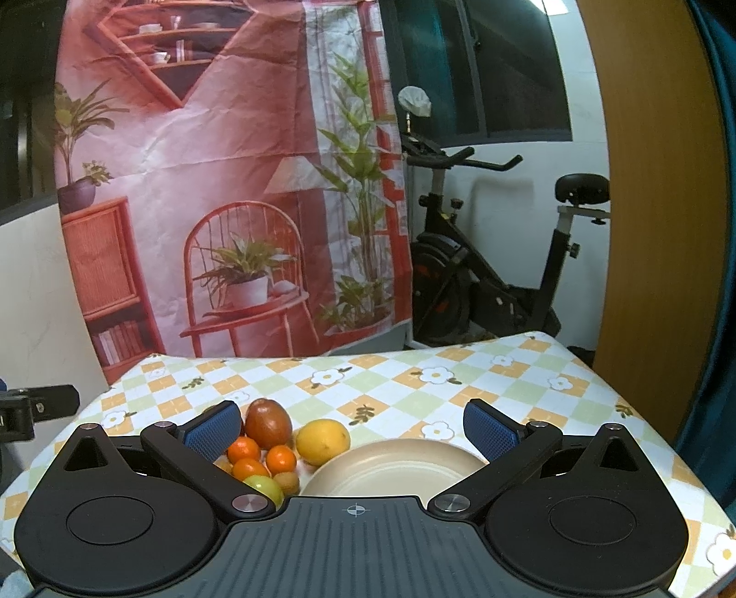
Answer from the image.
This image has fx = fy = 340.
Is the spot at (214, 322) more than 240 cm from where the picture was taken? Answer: no
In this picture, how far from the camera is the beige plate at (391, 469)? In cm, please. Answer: About 33.9 cm.
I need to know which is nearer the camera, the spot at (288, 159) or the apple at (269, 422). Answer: Closer: the apple at (269, 422)
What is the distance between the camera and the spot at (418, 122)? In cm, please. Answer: Its depth is about 176.1 cm.
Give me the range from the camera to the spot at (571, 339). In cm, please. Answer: Maybe 135.2 cm.
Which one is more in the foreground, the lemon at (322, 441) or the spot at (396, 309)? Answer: The lemon at (322, 441) is nearer the lens.
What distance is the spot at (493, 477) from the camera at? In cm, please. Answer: It's about 6.3 cm away.
